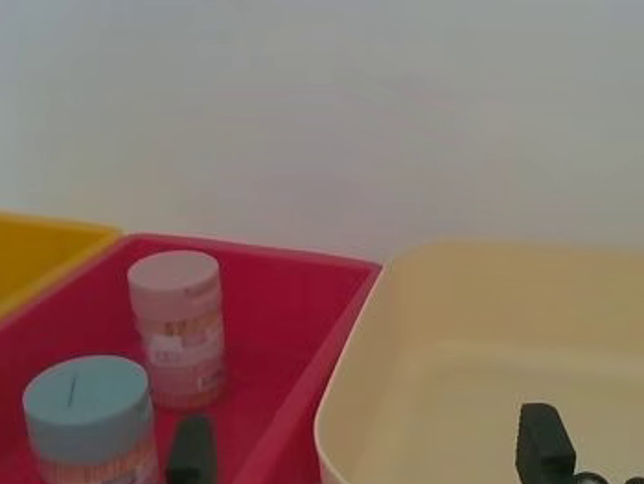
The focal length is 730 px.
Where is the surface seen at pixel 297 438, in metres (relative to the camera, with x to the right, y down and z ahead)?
(-0.010, 0.080, 0.292)

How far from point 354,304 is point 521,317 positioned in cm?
13.2

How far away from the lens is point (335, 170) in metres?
0.520

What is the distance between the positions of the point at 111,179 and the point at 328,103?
0.666 ft

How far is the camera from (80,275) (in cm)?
42.4

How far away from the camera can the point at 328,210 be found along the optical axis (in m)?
0.535

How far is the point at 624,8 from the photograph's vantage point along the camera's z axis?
1.384 ft

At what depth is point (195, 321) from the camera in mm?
390

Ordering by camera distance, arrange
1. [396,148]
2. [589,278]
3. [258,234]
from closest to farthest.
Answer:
[589,278] → [396,148] → [258,234]

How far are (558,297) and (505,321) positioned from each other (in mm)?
37

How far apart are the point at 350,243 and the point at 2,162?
0.319 m

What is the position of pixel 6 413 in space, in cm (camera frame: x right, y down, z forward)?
(-16.3, 8.9, 37.2)

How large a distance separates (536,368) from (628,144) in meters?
0.152

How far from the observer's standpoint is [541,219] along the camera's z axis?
0.485 metres

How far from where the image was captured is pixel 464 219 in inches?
19.78

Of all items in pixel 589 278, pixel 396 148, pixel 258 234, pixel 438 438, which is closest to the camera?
pixel 438 438

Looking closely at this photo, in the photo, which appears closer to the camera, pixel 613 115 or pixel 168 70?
pixel 613 115

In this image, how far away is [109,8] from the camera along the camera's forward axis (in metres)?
0.532

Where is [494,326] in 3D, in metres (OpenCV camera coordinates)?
(0.111, 0.055, 0.461)

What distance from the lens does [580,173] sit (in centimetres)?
46.6

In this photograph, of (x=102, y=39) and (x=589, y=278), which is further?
(x=102, y=39)

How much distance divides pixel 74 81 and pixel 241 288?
23.6cm

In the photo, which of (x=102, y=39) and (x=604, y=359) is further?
(x=102, y=39)
